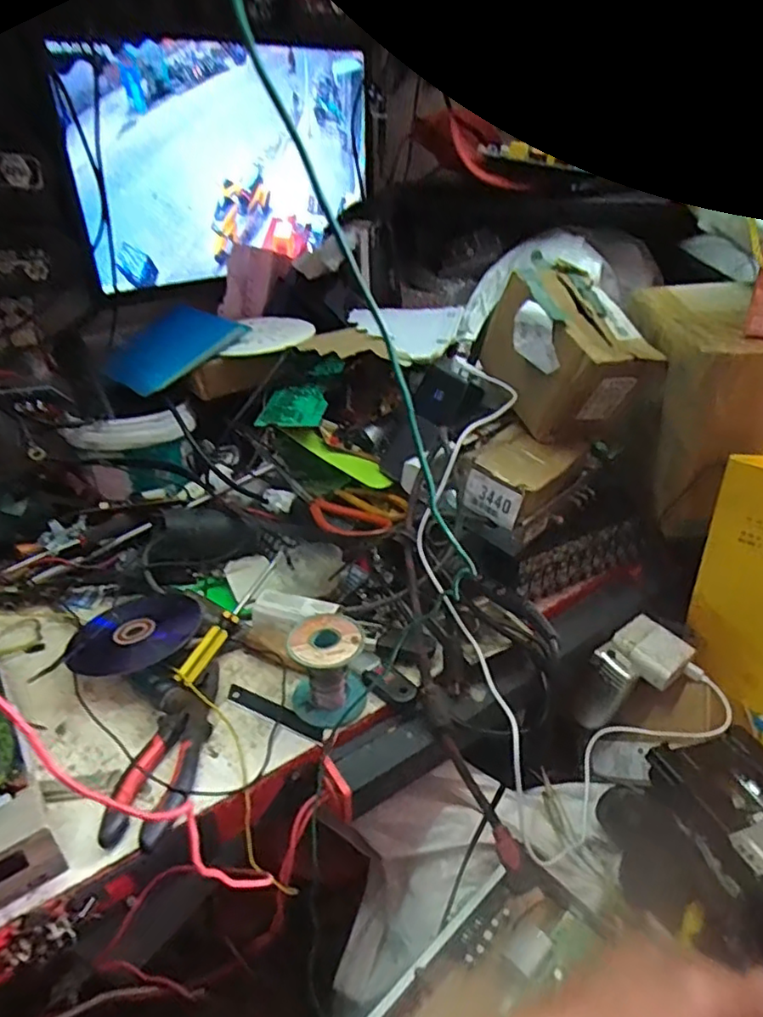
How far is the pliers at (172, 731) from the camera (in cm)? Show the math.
Edge pixels: (155, 669), (105, 850)
Physical size across the line of sight: about 14.2 cm
Apparent size = sqrt((155 - 105)^2 + (850 - 669)^2) = 188 px
Focal length: about 610 px
Distance from the camera = focal length * physical size / apparent size = 610 * 14.2 / 188 = 46.1 cm
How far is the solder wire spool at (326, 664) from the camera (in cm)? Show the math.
Edge pixels: (326, 614), (326, 729)
Physical size across the line of sight: about 9.4 cm
Apparent size = 729 - 614 = 115 px
Distance from the camera = focal length * physical size / apparent size = 610 * 9.4 / 115 = 49.9 cm
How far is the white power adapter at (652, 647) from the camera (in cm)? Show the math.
Edge pixels: (620, 628), (681, 673)
Physical size across the line of sight: about 7.4 cm
Apparent size = sqrt((681 - 620)^2 + (673 - 628)^2) = 76 px
Distance from the camera = focal length * physical size / apparent size = 610 * 7.4 / 76 = 59.4 cm
